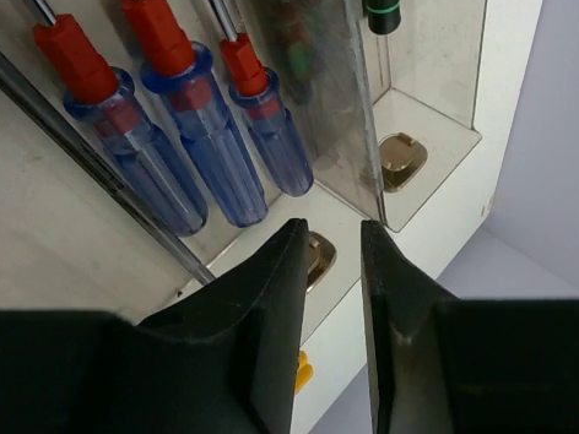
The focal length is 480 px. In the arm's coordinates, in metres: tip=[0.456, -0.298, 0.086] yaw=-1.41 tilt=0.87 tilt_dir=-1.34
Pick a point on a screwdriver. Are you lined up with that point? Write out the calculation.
Screwdriver: pixel (101, 101)
Where the gripper would land if lowered straight down: (212, 143)
Offset right in the image ≈ -0.028 m
Offset up in the image ≈ 0.037 m
Image right, in the arm's axes = (cos(yaw), sin(yaw)) = (cos(-1.41), sin(-1.41)) = (0.160, -0.987)
Image up, in the arm's axes = (-sin(yaw), cos(yaw)) = (0.987, 0.160)
Move = offset right × image right + offset up × image up = -0.028 × (0.160, -0.987) + 0.037 × (0.987, 0.160) = (0.032, 0.034) m
New position = tip + move = (0.456, -0.298) + (0.032, 0.034) = (0.488, -0.264) m
Length of the move = √(0.032² + 0.034²) = 0.047 m
Lined up (within 0.02 m)? 0.047 ≥ 0.02, so no
